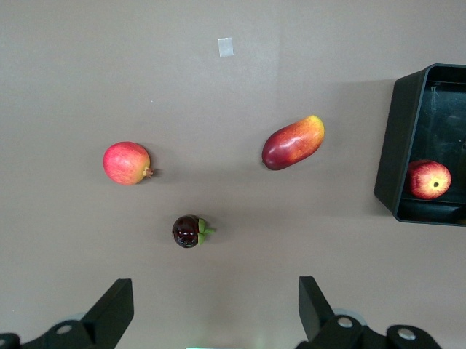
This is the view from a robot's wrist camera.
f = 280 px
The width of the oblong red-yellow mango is 6.2 centimetres.
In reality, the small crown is 7.8 centimetres wide.
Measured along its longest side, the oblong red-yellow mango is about 11.7 centimetres.
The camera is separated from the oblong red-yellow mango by 46.9 centimetres.
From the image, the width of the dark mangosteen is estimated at 6.6 centimetres.
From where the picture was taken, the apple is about 47.3 centimetres away.
